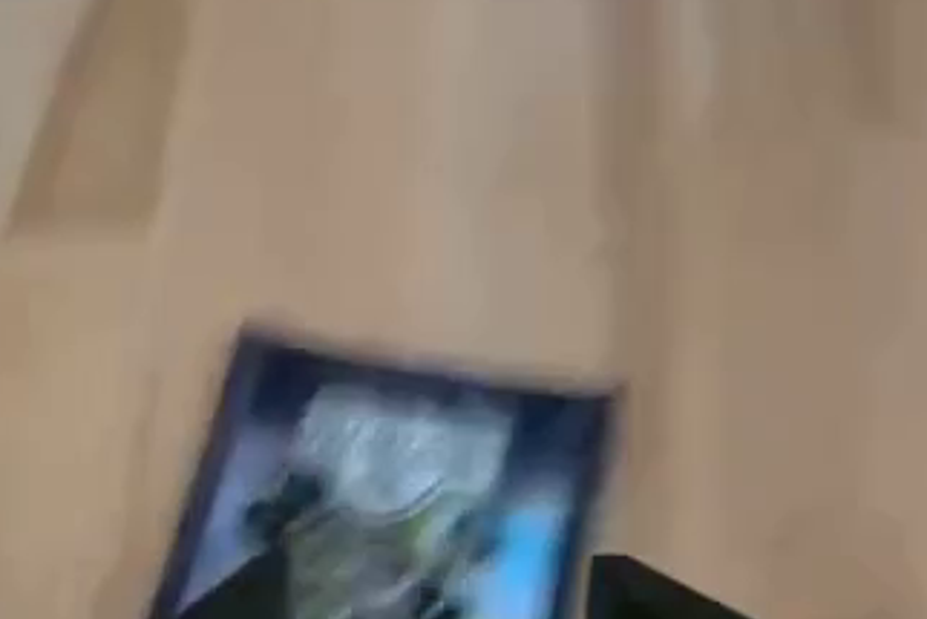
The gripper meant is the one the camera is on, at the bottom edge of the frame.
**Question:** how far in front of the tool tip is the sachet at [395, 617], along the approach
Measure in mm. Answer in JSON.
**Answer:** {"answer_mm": 26}

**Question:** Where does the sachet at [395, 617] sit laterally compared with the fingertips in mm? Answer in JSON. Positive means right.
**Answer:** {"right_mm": -6}

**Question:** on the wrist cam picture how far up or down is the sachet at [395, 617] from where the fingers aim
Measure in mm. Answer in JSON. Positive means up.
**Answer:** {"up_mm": -20}

